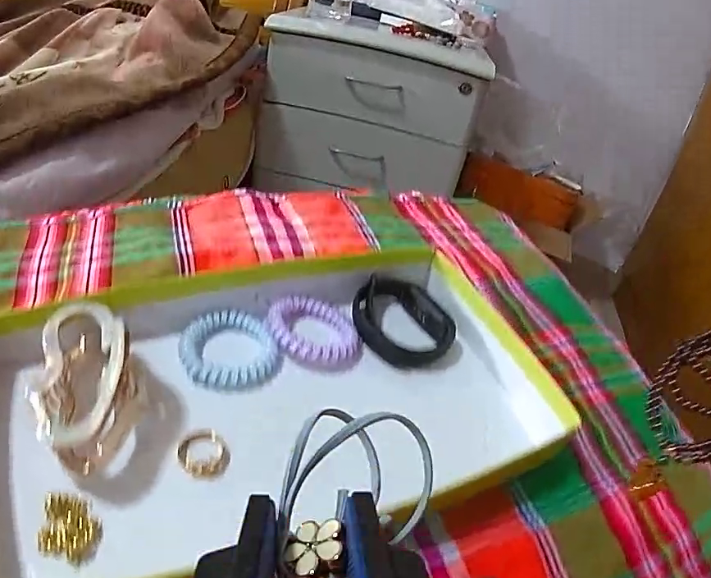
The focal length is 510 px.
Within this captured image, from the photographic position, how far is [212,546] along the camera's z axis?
176 millimetres

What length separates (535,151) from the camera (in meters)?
1.138

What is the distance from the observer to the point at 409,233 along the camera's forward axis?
1.304 feet

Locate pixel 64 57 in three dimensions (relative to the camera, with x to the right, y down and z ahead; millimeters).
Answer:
(-548, -486, 804)

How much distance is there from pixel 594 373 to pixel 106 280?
0.322 metres

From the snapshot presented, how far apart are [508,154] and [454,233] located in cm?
81.3

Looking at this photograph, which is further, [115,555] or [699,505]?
[699,505]

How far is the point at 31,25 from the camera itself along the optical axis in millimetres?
797

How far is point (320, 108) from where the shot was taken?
2.903 ft

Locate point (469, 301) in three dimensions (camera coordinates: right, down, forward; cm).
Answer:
(7.0, 0.7, 30.6)

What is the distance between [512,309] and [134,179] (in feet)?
1.660

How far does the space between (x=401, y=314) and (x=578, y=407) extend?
0.127 meters

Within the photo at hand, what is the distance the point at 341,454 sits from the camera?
22.6 cm

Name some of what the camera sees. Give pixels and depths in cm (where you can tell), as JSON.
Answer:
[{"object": "black band", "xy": [402, 323]}, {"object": "gold ring", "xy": [202, 455]}, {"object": "grey nightstand", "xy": [365, 118], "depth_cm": 88.5}, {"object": "pale chain bracelet", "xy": [86, 389]}]

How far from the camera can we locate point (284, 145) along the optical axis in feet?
3.071

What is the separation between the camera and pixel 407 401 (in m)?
0.262

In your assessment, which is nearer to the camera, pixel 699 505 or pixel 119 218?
pixel 699 505

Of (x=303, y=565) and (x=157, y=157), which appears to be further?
(x=157, y=157)
